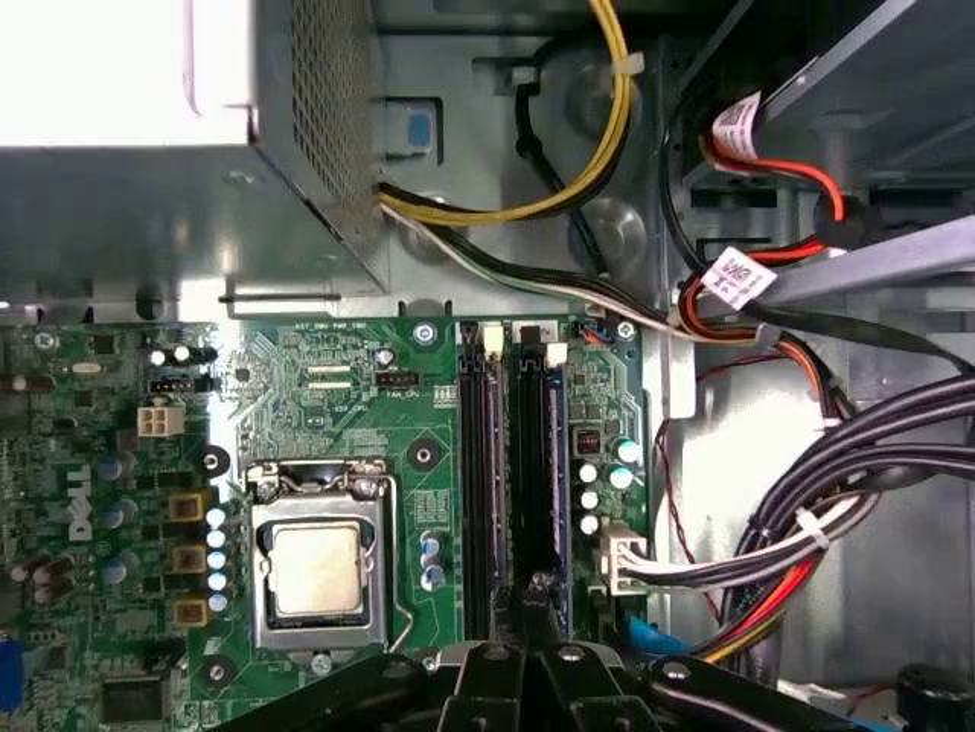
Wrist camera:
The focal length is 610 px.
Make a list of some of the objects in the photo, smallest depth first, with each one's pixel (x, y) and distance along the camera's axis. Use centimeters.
- red cable: [838, 203], 14.7 cm
- red cable: [788, 255], 16.3 cm
- black cable bundle: [847, 461], 16.6 cm
- red cable: [797, 575], 17.1 cm
- silver CPU processor: [319, 555], 20.9 cm
- green motherboard: [201, 525], 21.1 cm
- black cable bundle: [604, 287], 21.5 cm

